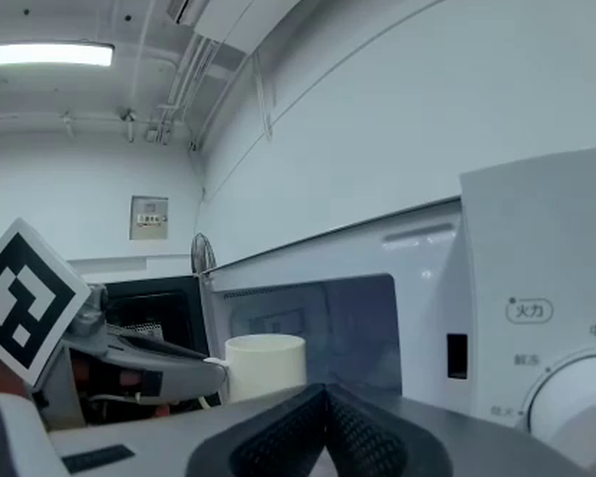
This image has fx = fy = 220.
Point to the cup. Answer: <266, 364>
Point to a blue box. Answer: No blue box visible.
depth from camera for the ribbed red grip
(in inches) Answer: Not in the image.
